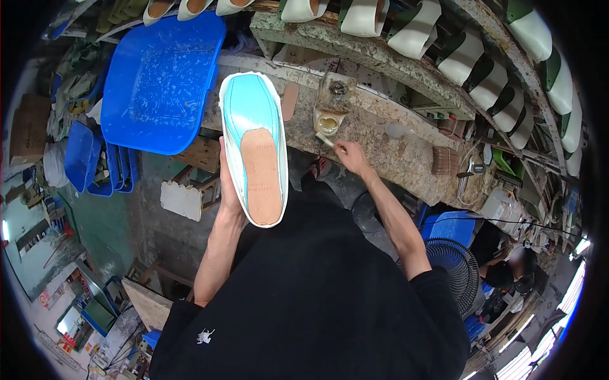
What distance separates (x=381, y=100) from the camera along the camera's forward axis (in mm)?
630

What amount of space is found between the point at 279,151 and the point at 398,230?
1.124 feet

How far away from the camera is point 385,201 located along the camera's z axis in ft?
1.52

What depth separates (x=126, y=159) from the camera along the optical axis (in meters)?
1.22

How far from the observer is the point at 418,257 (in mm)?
322

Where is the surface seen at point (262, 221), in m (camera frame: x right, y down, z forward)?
(-0.052, 0.045, 0.290)

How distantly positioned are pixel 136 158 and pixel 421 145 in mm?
2113

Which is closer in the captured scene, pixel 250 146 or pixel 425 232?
pixel 250 146

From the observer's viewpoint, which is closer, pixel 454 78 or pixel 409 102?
pixel 454 78

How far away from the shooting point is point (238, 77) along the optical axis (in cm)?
26.4

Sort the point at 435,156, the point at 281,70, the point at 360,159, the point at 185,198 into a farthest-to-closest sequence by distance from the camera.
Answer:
the point at 185,198, the point at 435,156, the point at 281,70, the point at 360,159

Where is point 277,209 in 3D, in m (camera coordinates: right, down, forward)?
(-0.030, 0.026, 0.292)

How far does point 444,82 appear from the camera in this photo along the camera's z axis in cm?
35.1

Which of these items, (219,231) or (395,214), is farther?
(395,214)

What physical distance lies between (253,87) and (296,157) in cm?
113.3

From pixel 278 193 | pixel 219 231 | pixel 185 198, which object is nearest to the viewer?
pixel 278 193

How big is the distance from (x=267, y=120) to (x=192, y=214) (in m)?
1.04

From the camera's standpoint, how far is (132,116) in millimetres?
616

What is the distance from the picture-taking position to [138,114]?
0.62 metres

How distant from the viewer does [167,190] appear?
102.7 centimetres

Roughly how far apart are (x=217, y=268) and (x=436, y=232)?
152.8cm

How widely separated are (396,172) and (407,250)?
0.43m

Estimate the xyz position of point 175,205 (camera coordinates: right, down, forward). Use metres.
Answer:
(-0.763, 0.085, 1.055)
